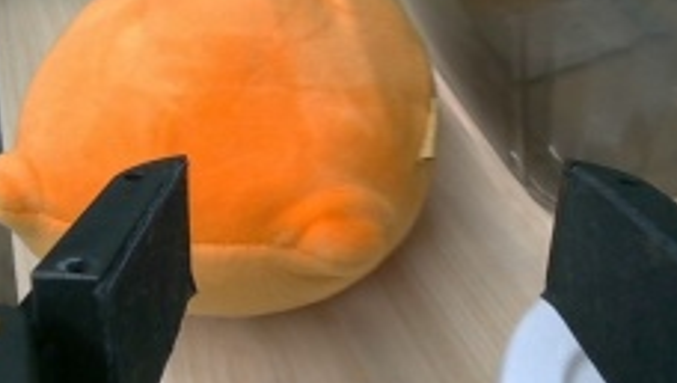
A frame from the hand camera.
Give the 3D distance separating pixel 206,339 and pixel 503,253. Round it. 0.11 m
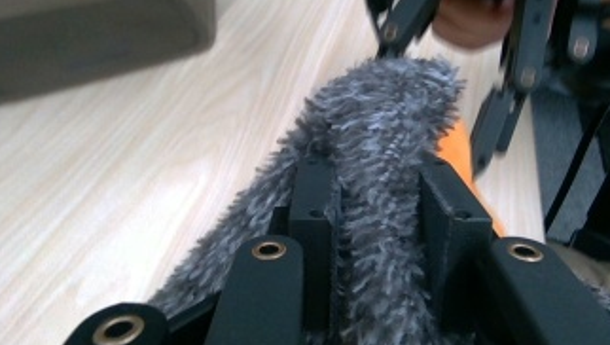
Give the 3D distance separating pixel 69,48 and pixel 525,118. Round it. 0.36 m
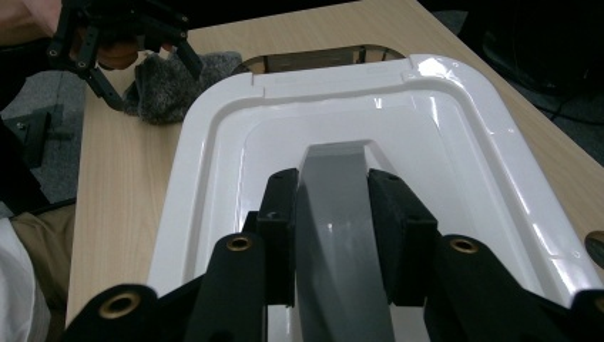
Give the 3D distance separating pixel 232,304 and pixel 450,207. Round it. 0.12 m
